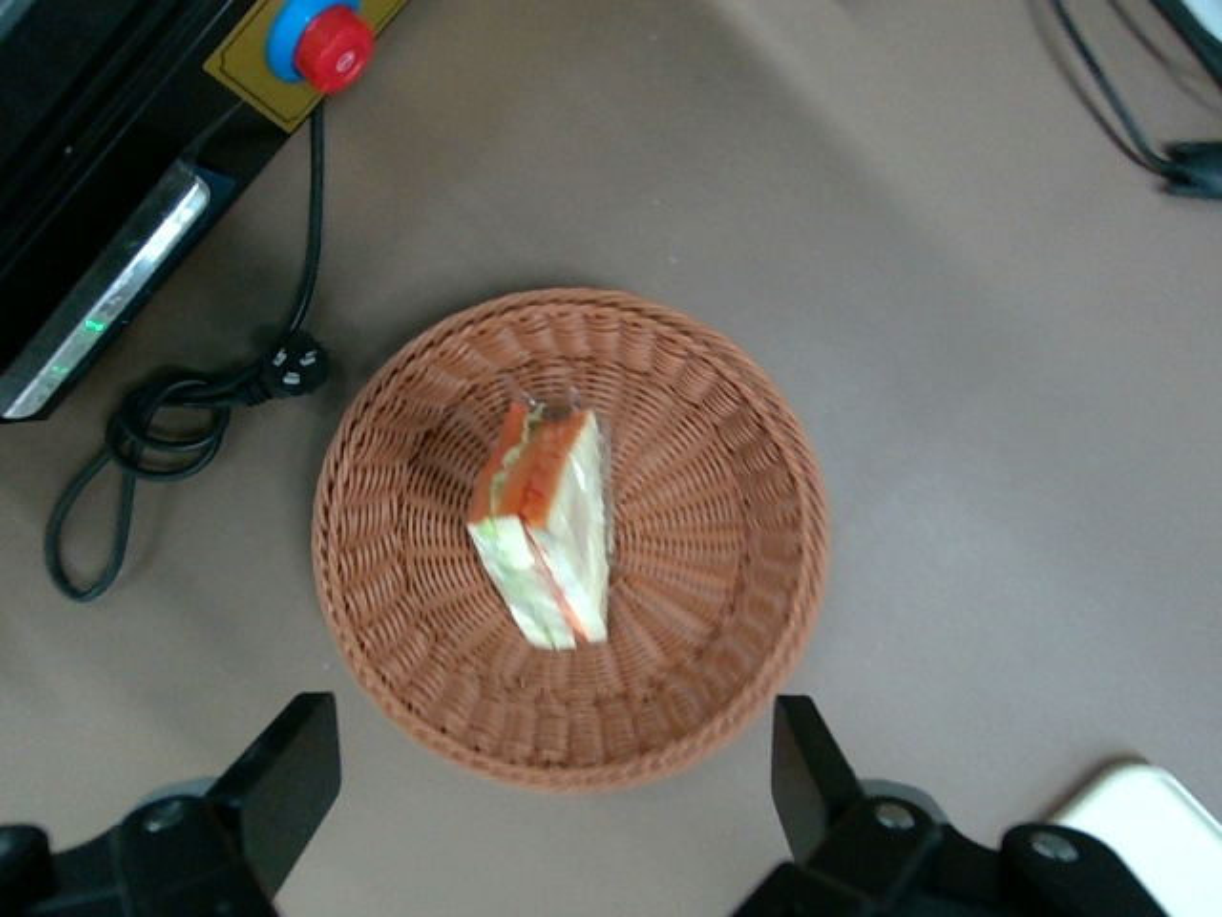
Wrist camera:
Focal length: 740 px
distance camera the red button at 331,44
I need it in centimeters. 35.5 centimeters
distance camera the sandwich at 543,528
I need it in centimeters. 34.1 centimeters
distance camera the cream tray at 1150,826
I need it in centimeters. 51.1 centimeters
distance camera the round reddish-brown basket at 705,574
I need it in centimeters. 46.4 centimeters
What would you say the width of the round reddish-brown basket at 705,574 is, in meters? 0.293 meters
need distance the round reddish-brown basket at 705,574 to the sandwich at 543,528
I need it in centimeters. 15.7 centimeters
